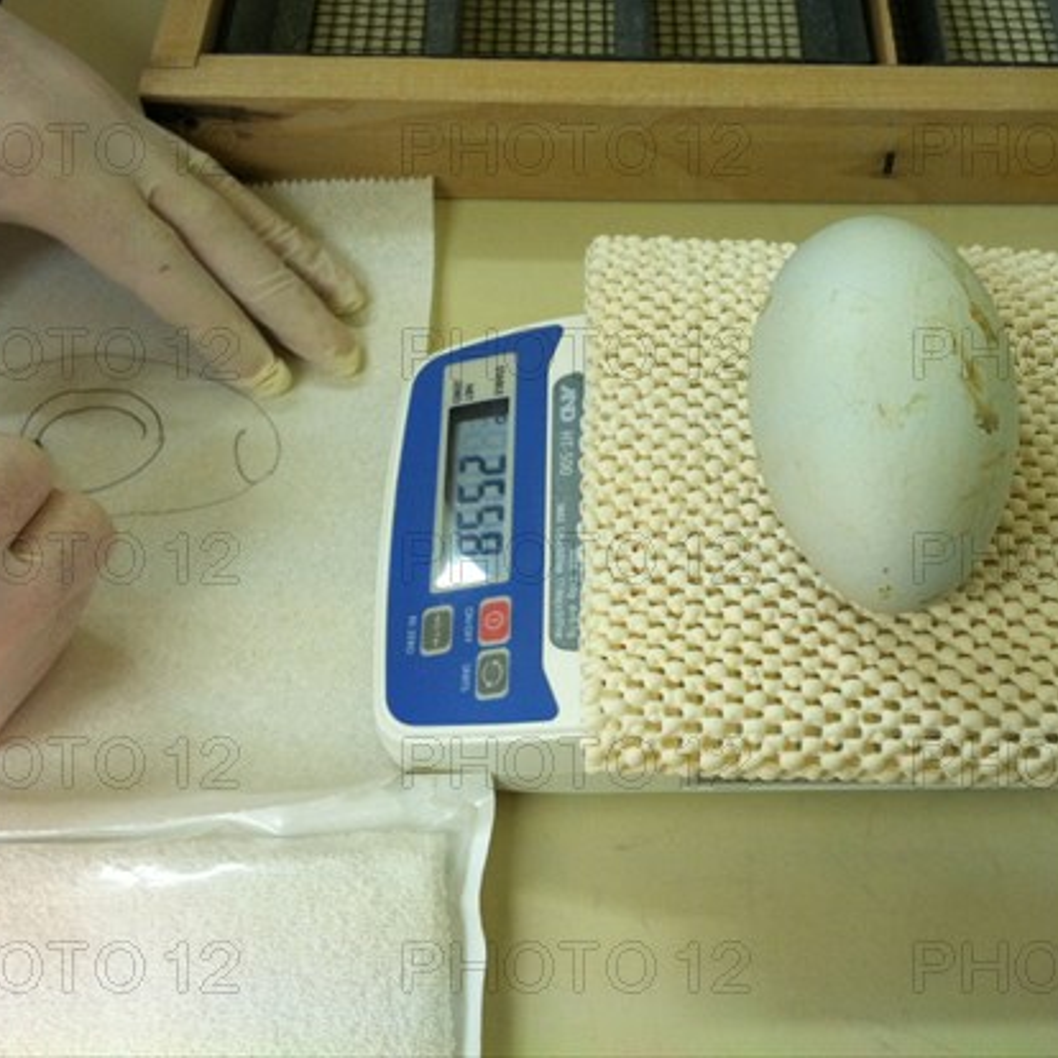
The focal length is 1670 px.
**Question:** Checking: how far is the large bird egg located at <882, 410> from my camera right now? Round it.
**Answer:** 43 cm

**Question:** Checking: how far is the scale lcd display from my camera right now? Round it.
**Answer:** 54 cm

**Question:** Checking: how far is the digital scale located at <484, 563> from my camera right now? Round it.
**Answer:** 52 cm

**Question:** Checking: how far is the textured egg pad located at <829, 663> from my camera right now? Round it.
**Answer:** 46 cm

